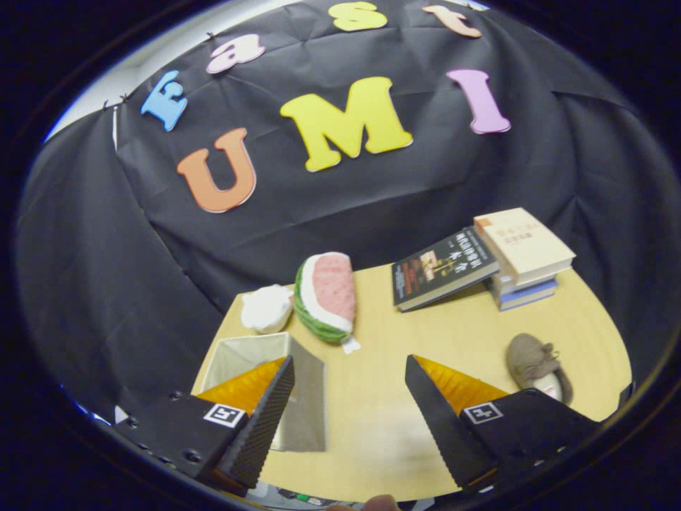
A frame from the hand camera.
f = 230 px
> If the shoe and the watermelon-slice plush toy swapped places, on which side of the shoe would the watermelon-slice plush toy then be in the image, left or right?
right
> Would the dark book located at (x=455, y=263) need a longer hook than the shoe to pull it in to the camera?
yes
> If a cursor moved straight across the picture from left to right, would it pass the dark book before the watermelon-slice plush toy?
no
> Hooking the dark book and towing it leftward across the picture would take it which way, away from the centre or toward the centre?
toward the centre
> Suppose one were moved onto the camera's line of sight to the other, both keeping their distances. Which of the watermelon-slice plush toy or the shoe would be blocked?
the watermelon-slice plush toy
